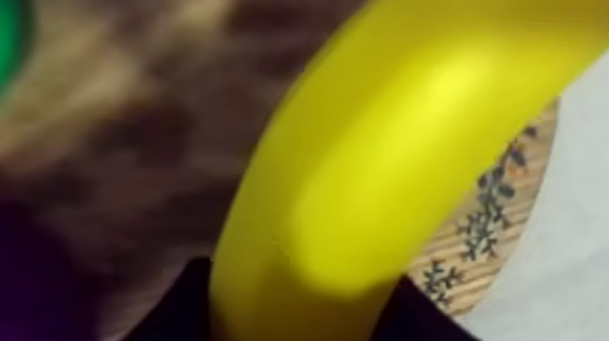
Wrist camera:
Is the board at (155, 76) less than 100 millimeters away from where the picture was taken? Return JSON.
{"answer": false}
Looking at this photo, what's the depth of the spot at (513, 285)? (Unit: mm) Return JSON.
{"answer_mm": 254}
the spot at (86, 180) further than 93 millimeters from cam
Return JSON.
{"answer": true}
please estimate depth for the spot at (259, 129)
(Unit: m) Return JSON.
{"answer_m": 0.217}
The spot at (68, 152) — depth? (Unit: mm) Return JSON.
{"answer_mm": 212}
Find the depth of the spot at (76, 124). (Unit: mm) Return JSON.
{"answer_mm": 209}
